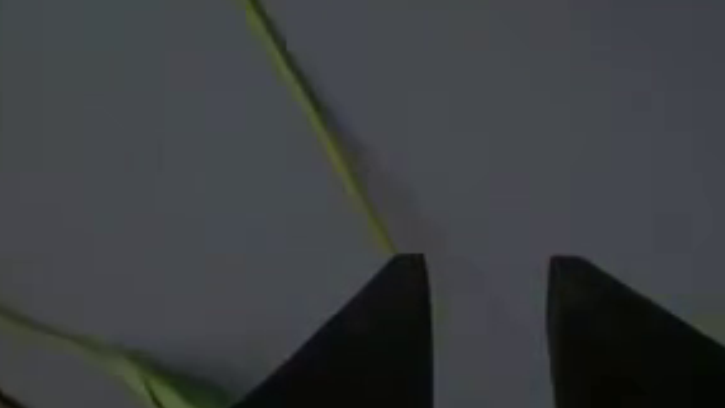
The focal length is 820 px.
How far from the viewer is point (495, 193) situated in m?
0.243

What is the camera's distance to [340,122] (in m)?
0.263

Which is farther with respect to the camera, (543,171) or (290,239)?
(290,239)

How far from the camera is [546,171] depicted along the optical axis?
0.756 feet

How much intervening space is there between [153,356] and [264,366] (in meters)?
0.067

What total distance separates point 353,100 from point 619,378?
18.8cm

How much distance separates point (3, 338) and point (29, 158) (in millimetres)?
127

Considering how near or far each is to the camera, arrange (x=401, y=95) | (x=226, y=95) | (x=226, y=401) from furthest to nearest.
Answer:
1. (x=226, y=401)
2. (x=226, y=95)
3. (x=401, y=95)

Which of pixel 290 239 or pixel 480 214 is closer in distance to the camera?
pixel 480 214

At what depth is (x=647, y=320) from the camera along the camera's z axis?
0.269 ft

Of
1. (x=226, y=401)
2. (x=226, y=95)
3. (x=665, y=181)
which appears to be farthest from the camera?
(x=226, y=401)

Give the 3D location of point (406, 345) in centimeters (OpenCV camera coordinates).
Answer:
(0.4, 1.3, 7.9)

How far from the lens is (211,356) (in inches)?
13.84

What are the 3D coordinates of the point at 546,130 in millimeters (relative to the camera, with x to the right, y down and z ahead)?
(51, -20, 225)

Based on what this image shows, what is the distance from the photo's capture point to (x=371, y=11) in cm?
23.9

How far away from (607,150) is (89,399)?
305mm

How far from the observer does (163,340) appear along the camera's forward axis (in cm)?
36.7

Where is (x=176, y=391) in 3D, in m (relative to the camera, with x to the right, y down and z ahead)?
(-0.076, 0.077, 0.350)

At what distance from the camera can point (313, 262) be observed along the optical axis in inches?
11.68

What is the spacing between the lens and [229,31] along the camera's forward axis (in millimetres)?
272

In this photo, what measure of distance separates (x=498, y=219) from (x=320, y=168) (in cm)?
6.4

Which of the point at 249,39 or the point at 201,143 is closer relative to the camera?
the point at 249,39

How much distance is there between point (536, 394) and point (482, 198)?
69 mm
